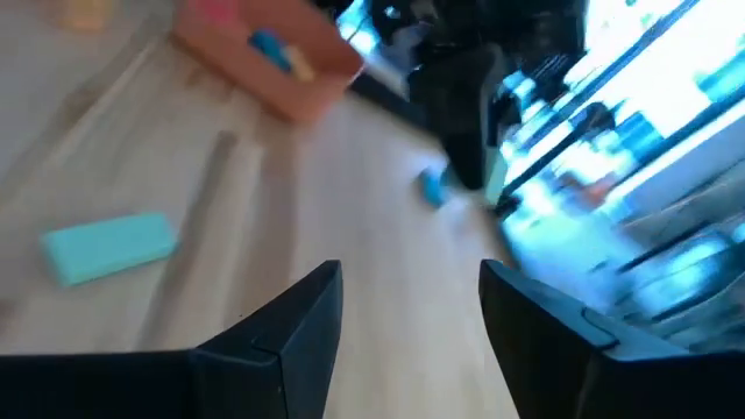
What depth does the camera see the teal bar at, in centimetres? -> That's 22cm.
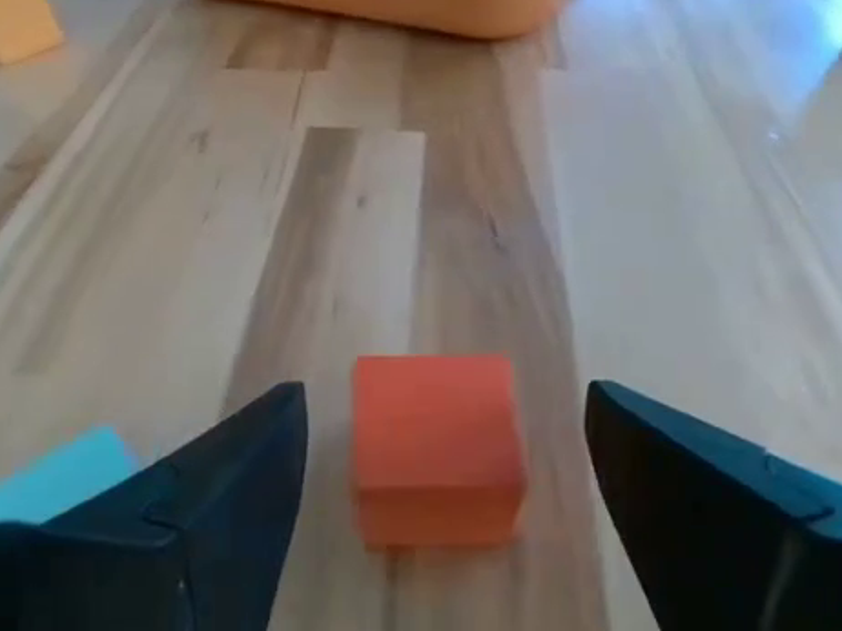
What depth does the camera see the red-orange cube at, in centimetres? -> That's 11cm.
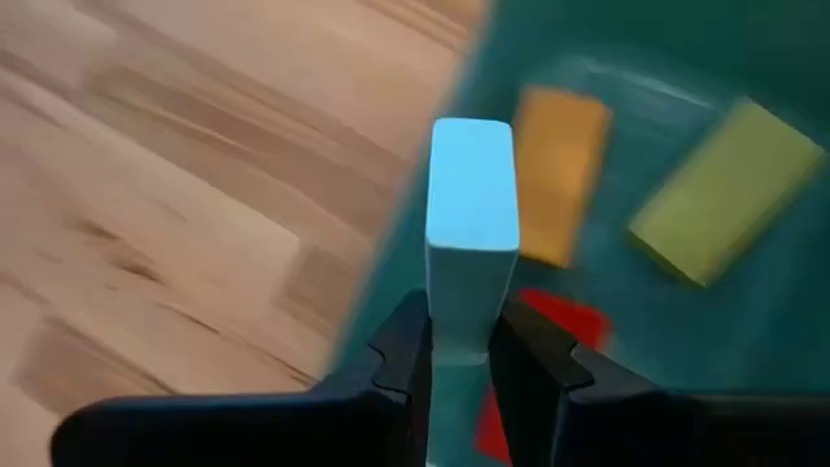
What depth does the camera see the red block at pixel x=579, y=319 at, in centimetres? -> That's 15cm.
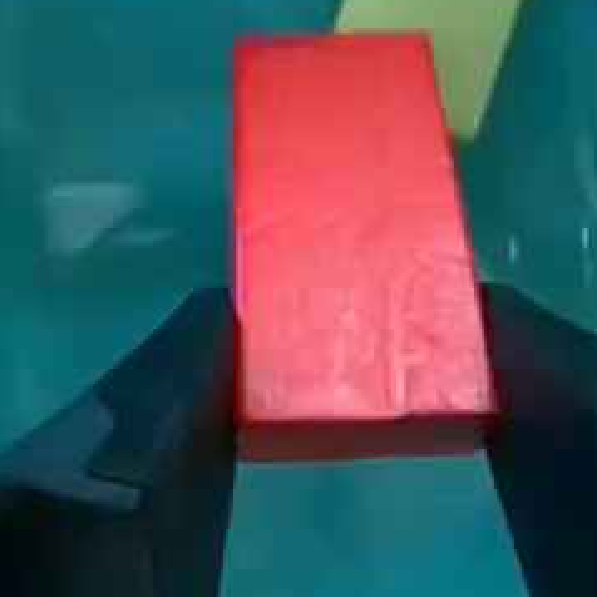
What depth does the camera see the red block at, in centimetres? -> That's 10cm.
